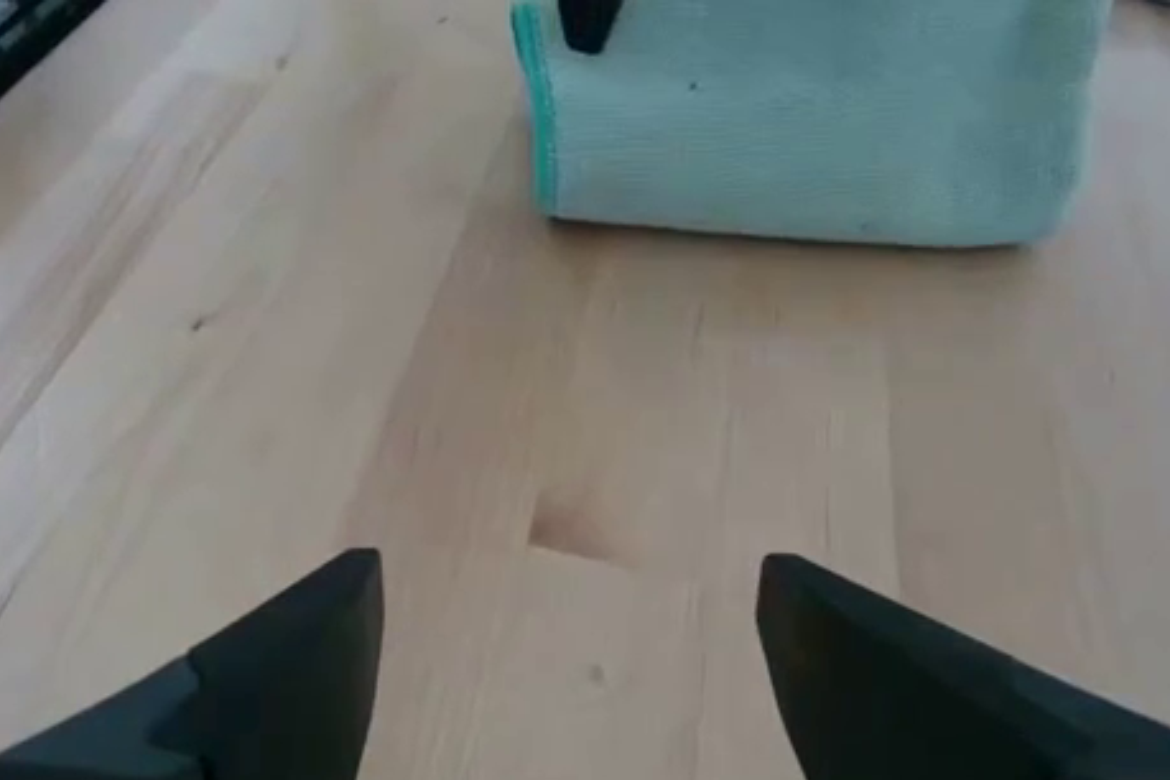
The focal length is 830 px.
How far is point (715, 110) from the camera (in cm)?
25.4
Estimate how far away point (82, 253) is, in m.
0.263
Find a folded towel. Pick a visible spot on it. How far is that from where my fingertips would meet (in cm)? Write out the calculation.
Where the fingertips would meet: pixel (584, 600), depth ≈ 10.9 cm
Folded towel: pixel (809, 115), depth ≈ 25.7 cm
Ahead = object depth - fingertip depth = 25.7 - 10.9 = 14.8 cm
Right of the fingertips ≈ 8.5 cm
Down from the fingertips ≈ -12.6 cm
Distance = sqrt(ahead^2 + right^2 + down^2) = sqrt(14.8^2 + 8.5^2 + (-12.6)^2) = 21.2 cm
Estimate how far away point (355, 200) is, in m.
0.287
